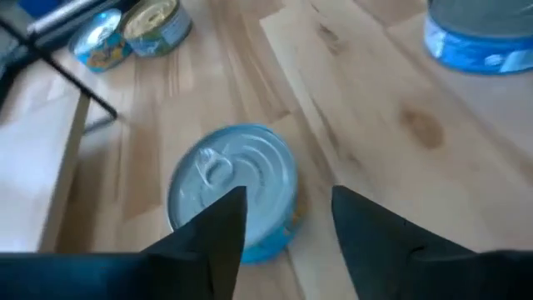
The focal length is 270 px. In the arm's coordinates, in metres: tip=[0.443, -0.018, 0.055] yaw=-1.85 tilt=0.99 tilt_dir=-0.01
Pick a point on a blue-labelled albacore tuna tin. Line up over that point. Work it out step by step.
Blue-labelled albacore tuna tin: at (241, 157)
Spot straight below the gripper: (326, 240)
Error right in the picture ≈ -0.040 m
Error up in the picture ≈ 0.047 m
Picture right, in the arm's axes = (cos(yaw), sin(yaw)) = (cos(-1.85), sin(-1.85)) = (-0.276, -0.961)
Picture up, in the arm's axes = (-sin(yaw), cos(yaw)) = (0.961, -0.276)
Move = error right * picture right + error up * picture up = -0.040 * (-0.276, -0.961) + 0.047 * (0.961, -0.276) = (0.056, 0.025) m
Target = tip + move = (0.443, -0.018) + (0.056, 0.025) = (0.499, 0.007) m
Distance to move = sqrt(0.056^2 + 0.025^2) = 0.061 m
Lined up before moving (within 0.02 m)? 0.061 >= 0.02, so no
